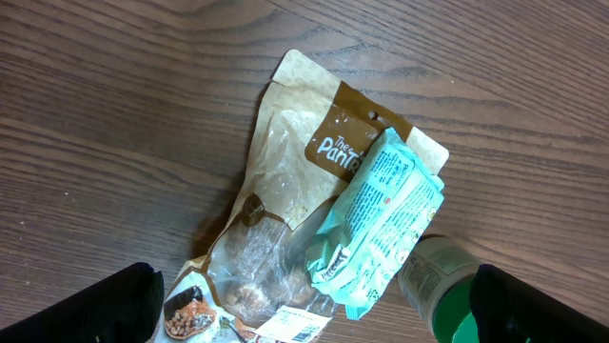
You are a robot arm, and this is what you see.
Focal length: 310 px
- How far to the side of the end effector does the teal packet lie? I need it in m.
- Lining my fingers up with the teal packet takes a sideways move of 0.06 m to the right.
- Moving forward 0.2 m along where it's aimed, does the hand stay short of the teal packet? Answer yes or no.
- no
